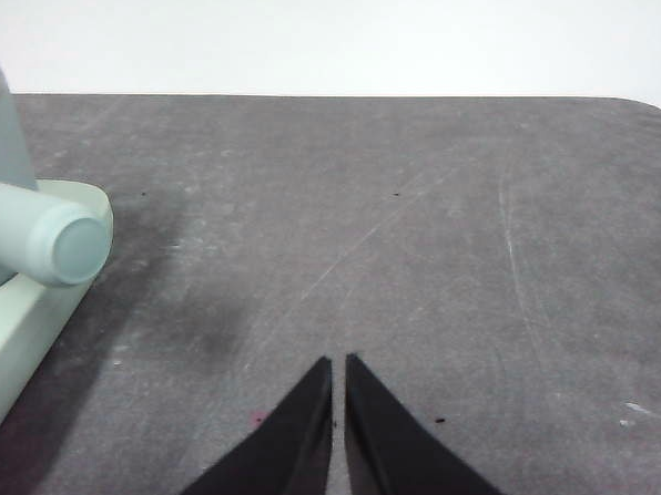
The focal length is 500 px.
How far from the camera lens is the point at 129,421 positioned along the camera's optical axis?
0.246 m

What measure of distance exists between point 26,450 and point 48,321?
60mm

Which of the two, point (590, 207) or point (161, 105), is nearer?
point (590, 207)

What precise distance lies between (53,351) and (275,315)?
125mm

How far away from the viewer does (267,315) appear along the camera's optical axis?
0.311 meters

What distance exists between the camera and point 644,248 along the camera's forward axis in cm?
37.6

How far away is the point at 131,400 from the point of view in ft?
0.840

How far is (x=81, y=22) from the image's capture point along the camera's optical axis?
63.2 centimetres

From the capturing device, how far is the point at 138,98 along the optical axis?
25.83 inches

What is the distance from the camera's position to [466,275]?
34.7 cm

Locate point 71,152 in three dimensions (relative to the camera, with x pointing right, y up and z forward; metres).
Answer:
(-0.260, 0.096, 0.510)

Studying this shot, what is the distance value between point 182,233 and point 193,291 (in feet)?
0.246

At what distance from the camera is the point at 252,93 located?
67.6cm

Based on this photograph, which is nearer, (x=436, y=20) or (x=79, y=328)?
(x=79, y=328)

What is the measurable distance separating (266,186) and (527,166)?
0.841 feet

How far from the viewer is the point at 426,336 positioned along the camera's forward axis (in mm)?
296

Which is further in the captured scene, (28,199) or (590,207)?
(590,207)

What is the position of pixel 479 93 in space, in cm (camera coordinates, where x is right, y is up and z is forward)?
(20.0, 20.7, 67.5)

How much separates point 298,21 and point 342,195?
1.009 ft

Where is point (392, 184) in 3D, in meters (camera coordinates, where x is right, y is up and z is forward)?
(0.057, 0.058, 0.460)

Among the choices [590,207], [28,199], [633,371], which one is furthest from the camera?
[590,207]

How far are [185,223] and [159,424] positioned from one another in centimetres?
19.1

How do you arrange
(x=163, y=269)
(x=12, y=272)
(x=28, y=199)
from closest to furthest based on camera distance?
(x=28, y=199) → (x=12, y=272) → (x=163, y=269)
